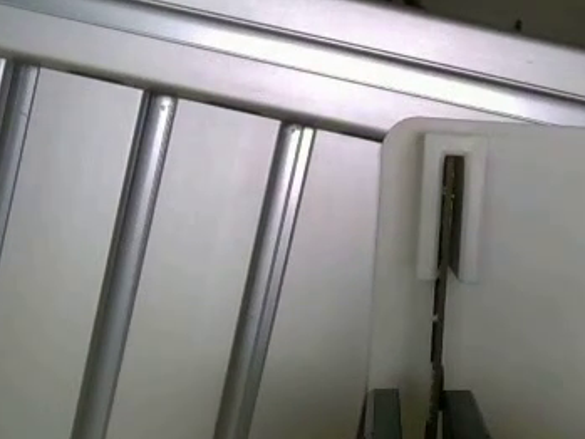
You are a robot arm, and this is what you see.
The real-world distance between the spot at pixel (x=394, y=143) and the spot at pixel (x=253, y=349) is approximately 70mm.
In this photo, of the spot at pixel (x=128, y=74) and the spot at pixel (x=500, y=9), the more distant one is the spot at pixel (x=500, y=9).
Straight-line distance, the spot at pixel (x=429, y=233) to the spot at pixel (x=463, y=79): 45mm.
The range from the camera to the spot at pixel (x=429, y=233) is 172mm.
